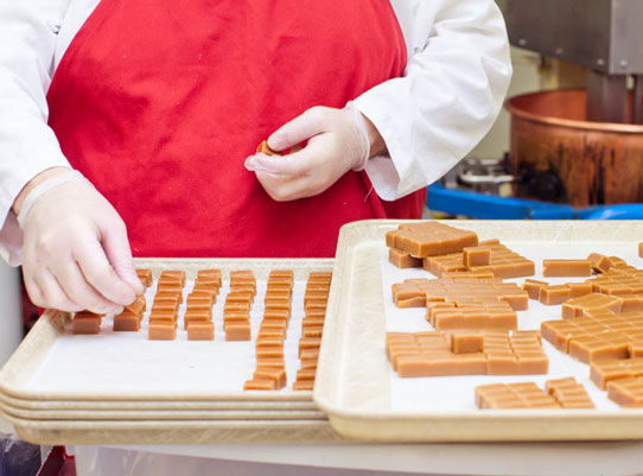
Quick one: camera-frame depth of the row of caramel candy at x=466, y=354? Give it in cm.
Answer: The row of caramel candy at x=466, y=354 sits about 129.0 cm away.
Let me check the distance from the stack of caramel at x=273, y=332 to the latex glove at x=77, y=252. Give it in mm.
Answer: I'd say 217 mm.
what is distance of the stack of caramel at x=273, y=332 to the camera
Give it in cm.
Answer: About 139.3 cm.
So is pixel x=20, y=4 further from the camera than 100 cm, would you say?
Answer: yes
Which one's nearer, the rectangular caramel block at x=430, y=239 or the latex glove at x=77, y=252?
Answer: That's the latex glove.
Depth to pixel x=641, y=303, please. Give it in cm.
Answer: Roughly 143.9 cm.
